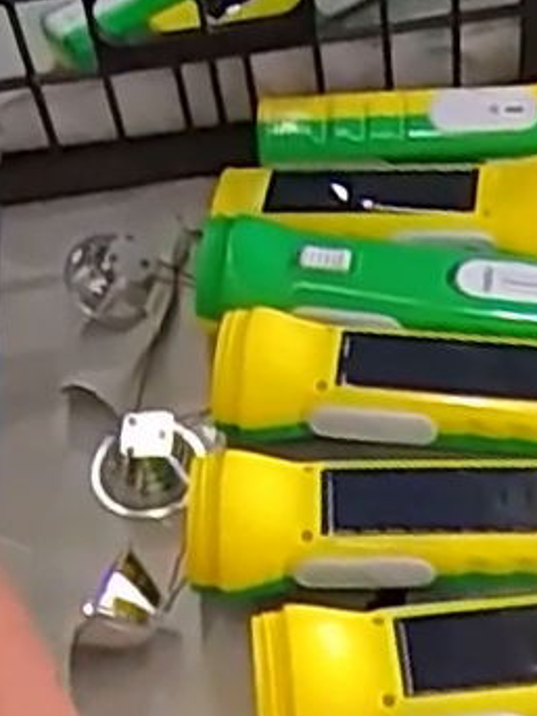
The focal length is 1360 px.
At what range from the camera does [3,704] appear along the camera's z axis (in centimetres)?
37.7

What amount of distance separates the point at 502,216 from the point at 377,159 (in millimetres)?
67

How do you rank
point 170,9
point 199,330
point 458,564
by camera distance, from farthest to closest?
point 170,9 > point 199,330 > point 458,564

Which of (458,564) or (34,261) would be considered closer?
(458,564)

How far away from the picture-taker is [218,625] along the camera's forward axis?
48.9cm

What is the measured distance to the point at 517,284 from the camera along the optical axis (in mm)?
547

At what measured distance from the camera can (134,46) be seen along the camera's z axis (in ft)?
1.966

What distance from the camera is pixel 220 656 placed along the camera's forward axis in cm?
48.8

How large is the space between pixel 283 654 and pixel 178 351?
18.3cm

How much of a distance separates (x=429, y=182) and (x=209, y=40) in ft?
0.383

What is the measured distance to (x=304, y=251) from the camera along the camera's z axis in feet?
1.815

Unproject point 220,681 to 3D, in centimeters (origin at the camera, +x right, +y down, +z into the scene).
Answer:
(-1.7, 11.4, 48.7)

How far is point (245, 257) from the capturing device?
0.559 metres

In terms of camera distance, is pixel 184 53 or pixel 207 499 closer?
pixel 207 499

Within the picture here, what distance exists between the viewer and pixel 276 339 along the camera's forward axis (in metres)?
0.528

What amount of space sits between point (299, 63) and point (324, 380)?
176mm

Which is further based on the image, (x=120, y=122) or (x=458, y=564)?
(x=120, y=122)

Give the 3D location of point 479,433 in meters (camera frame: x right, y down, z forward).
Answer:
(0.080, 0.028, 0.512)

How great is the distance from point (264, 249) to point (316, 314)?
0.040 m

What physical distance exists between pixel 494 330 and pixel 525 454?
6.0 centimetres

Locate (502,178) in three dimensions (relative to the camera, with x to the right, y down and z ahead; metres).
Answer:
(0.100, -0.077, 0.575)

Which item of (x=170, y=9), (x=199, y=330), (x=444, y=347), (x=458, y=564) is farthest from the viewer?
(x=170, y=9)

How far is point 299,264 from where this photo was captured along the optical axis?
1.820ft
